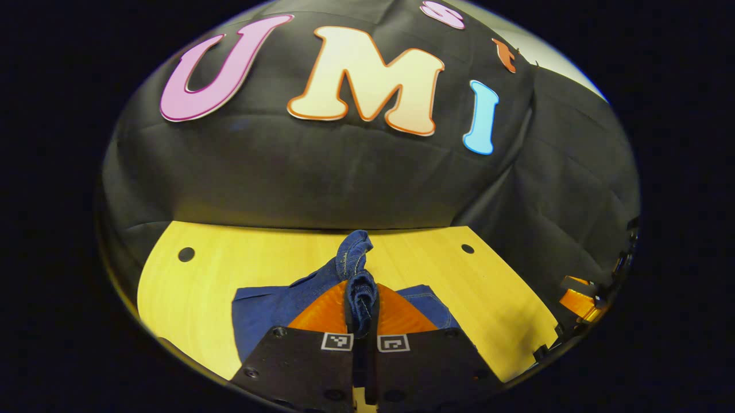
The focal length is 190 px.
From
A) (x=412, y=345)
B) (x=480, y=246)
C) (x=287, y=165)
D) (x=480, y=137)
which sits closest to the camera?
(x=412, y=345)

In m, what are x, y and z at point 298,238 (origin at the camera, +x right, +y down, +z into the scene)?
(-0.182, 0.088, 0.466)

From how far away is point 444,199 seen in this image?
1.836ft

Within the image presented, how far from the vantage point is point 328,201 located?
0.45 m

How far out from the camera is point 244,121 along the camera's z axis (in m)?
0.26

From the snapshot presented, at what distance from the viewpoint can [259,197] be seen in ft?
1.25

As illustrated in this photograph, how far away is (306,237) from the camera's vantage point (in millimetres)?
473

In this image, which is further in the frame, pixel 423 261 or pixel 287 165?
pixel 423 261

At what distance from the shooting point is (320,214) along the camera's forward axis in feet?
1.54

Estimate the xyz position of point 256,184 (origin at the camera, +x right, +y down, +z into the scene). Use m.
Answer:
(-0.249, -0.064, 0.360)

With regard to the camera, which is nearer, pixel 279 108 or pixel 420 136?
pixel 279 108

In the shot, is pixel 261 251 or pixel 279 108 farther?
pixel 261 251

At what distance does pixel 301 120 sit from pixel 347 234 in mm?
362

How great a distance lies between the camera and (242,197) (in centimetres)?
36.9

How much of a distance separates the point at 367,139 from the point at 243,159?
0.902 ft

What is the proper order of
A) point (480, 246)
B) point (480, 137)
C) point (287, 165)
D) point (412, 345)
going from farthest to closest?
point (480, 246) > point (480, 137) > point (287, 165) > point (412, 345)

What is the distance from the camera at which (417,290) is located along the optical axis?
35.4 cm

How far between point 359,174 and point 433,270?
0.34m

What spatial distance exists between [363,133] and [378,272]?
360 mm

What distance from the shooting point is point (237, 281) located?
0.944ft

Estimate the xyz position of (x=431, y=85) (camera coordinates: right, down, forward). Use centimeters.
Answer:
(15.7, -34.1, 32.9)

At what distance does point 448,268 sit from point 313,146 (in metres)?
0.48

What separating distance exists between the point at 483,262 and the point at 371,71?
66.4 cm
